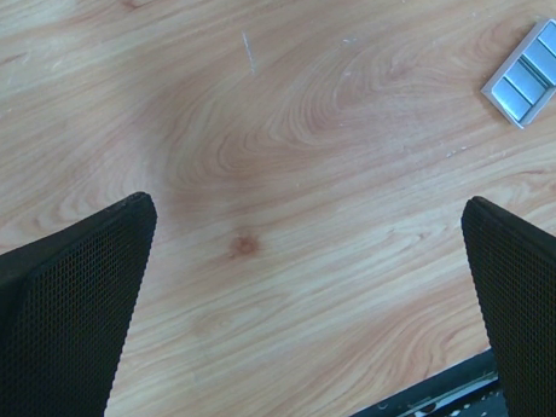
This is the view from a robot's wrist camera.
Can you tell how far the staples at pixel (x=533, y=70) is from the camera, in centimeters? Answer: about 29.3 cm
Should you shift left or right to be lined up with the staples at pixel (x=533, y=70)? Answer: right
